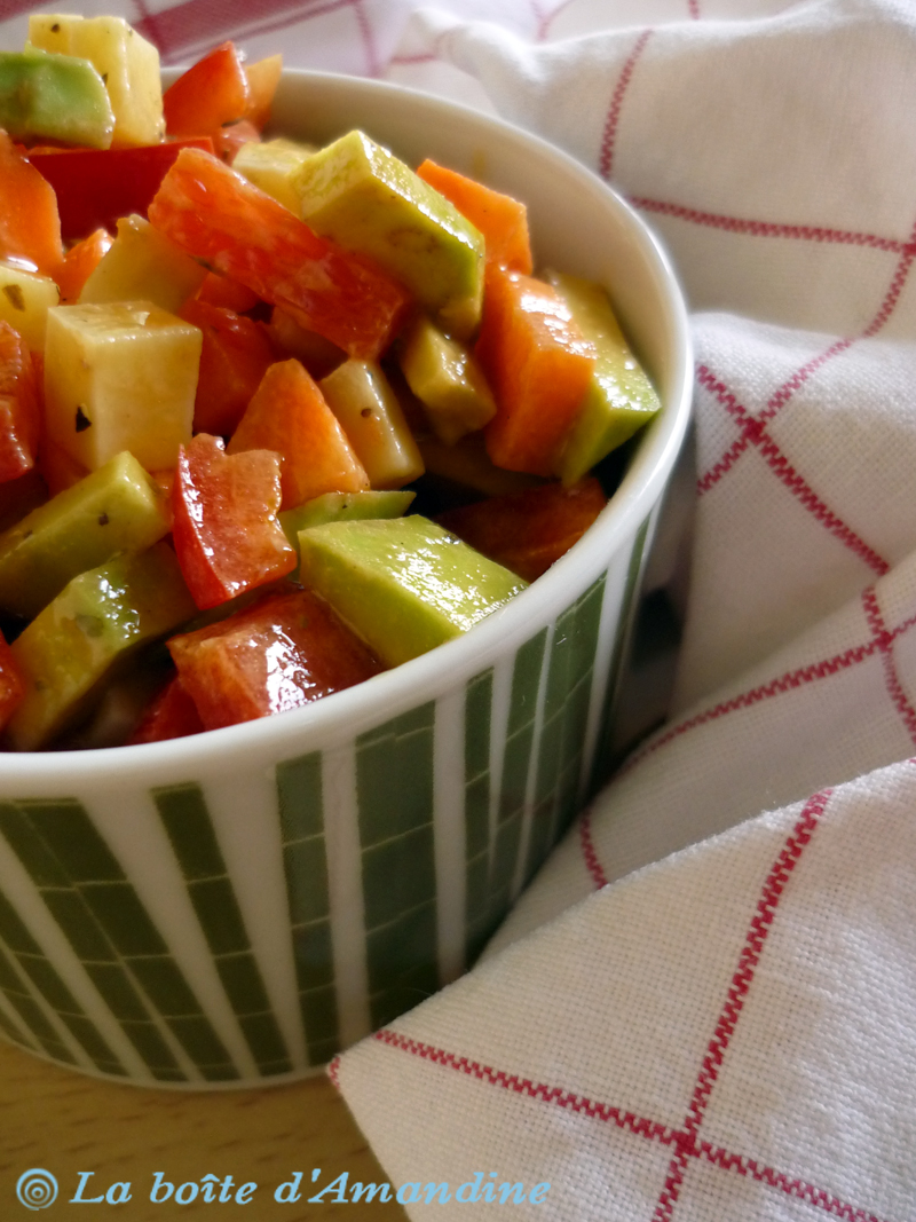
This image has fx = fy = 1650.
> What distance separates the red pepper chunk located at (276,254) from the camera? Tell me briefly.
It's about 7.3 in away.
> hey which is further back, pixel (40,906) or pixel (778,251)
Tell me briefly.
Farther: pixel (778,251)
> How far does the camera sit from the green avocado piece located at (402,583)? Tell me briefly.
6.4 in.
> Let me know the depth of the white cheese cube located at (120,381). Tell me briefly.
Depth: 6.8 in.
